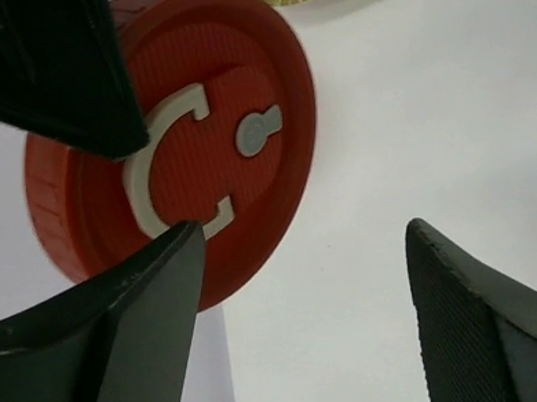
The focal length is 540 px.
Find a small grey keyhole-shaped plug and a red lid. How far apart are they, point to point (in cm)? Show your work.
Small grey keyhole-shaped plug: pixel (255, 130), depth: about 18.8 cm
Red lid: pixel (218, 68), depth: about 17.2 cm
Offset across the image: about 2.2 cm
Depth offset = 18.8 - 17.2 = 1.6 cm
Distance = sqrt(offset across the image^2 + depth offset^2) = sqrt(2.2^2 + 1.6^2) = 2.7 cm
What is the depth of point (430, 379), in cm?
12.2
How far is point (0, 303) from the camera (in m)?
0.566
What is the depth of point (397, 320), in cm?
44.7
